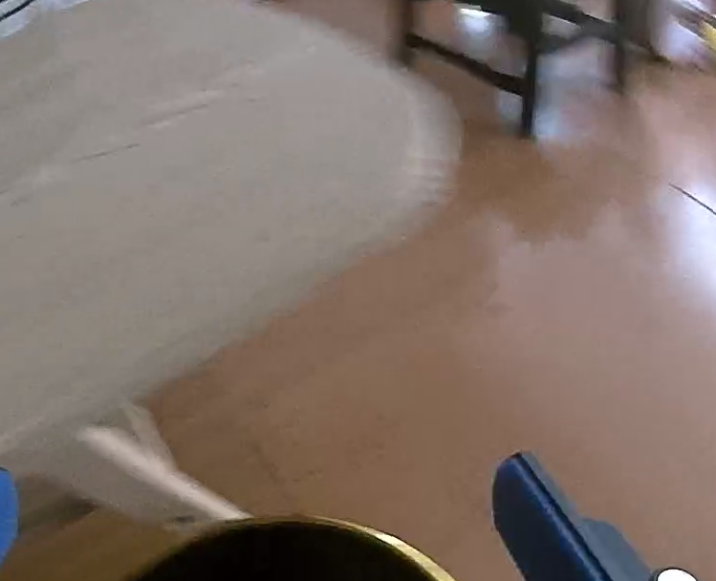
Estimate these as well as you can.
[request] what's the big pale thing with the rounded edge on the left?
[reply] a table
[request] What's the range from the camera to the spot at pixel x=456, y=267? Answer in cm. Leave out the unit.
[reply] 88
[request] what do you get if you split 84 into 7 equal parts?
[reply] each part is 12.
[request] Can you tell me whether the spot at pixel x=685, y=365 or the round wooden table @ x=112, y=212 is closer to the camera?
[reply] round wooden table @ x=112, y=212
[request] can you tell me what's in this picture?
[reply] a blurry view of a pale table with a rounded edge, a shiny reddish-brown floor, the dark legs of some furniture, and blue gripper fingers around a gold-rimmed round object at the bottom.
